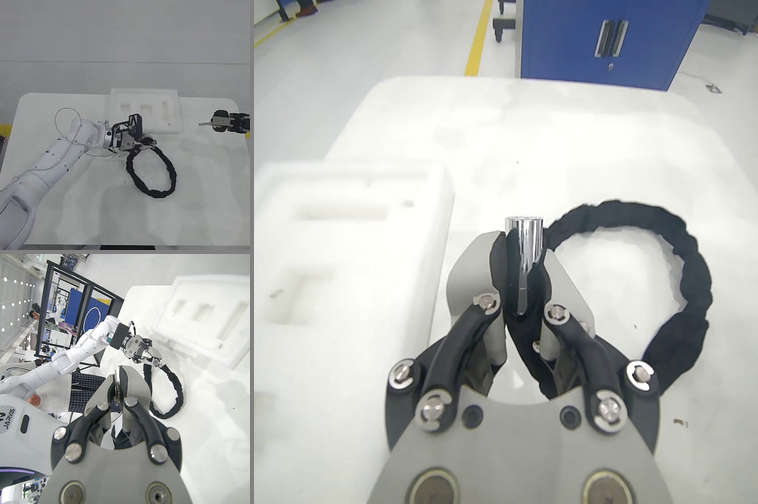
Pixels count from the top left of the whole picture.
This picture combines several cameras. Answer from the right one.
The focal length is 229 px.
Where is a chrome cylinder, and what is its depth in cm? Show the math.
Location: (525, 245)
Edges: (524, 216), (524, 313)
Apparent span = 313 - 216 = 97 px
True span ≈ 4.7 cm
Distance from the camera = focal length × true span / apparent span = 229 × 4.7 / 97 = 11.1 cm
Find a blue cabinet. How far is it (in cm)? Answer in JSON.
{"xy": [604, 39], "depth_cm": 75.9}
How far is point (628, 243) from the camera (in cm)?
24.6
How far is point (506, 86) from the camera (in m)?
0.401
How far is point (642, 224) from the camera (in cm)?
24.6
